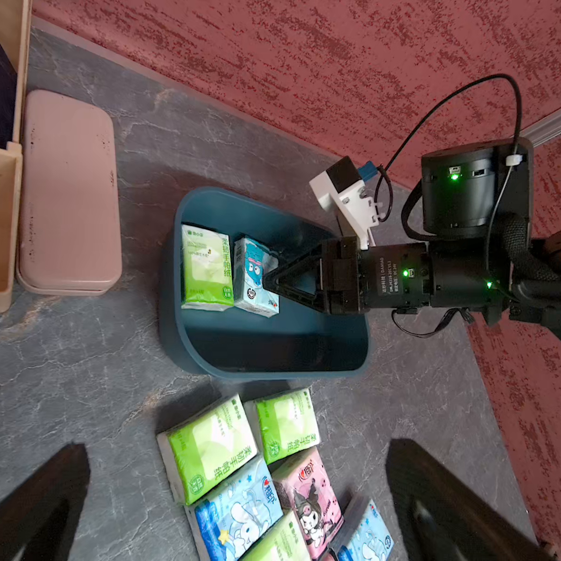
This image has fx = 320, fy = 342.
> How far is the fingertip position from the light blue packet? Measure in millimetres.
249mm.
